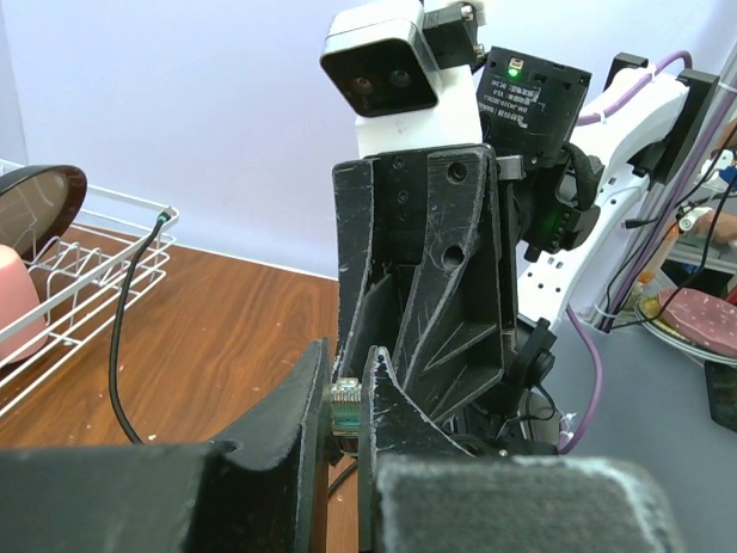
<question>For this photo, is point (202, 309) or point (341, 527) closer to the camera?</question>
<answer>point (341, 527)</answer>
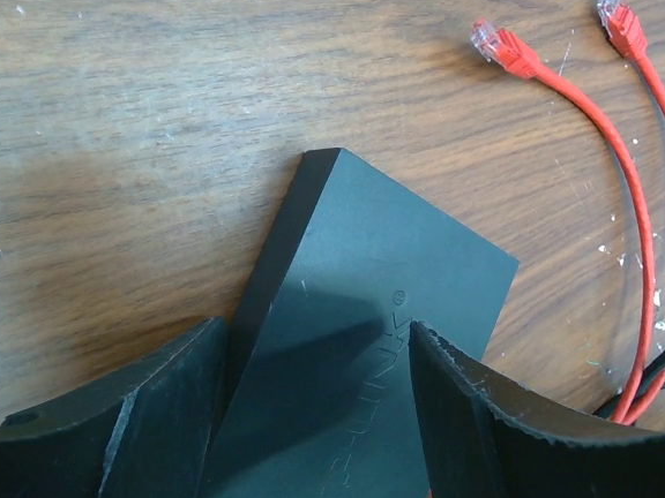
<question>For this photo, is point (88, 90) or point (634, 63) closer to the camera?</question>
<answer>point (88, 90)</answer>
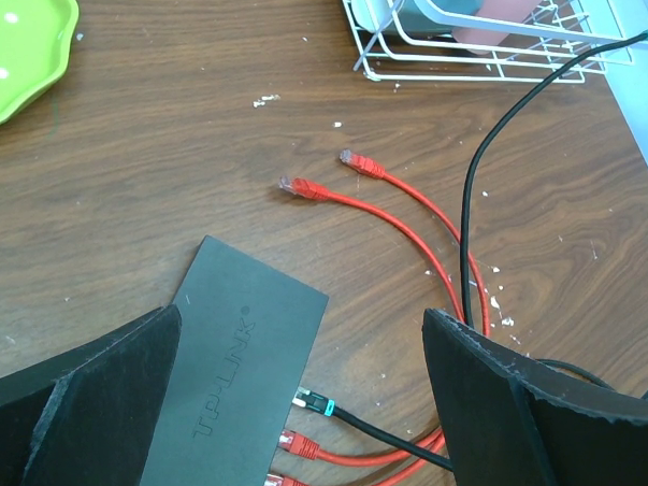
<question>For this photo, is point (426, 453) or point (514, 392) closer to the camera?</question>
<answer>point (514, 392)</answer>
